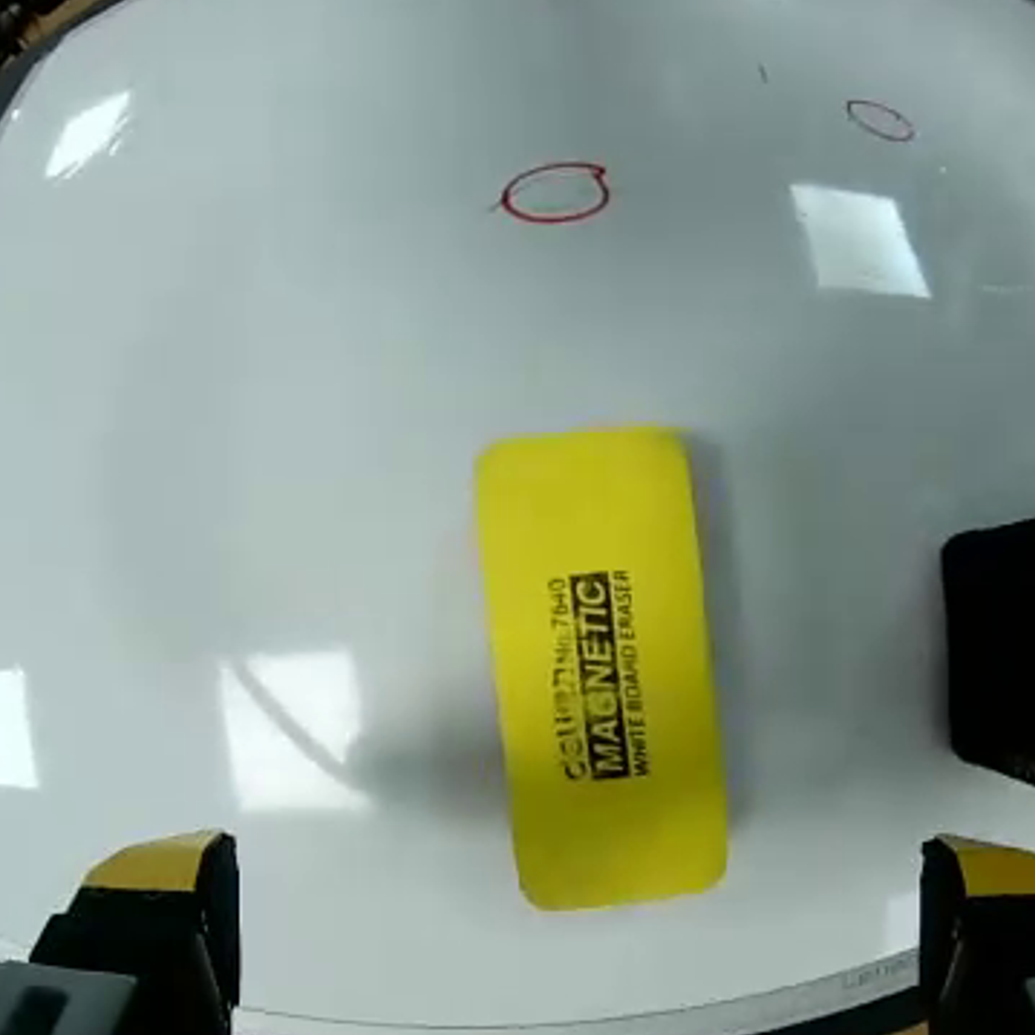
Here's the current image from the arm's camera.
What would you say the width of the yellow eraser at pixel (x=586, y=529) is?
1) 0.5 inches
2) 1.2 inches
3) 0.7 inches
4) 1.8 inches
4) 1.8 inches
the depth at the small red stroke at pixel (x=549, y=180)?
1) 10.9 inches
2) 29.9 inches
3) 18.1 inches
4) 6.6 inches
4) 6.6 inches
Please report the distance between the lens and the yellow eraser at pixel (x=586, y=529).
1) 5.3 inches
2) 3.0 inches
1) 5.3 inches
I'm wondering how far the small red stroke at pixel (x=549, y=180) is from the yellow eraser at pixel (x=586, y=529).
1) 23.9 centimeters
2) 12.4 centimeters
2) 12.4 centimeters
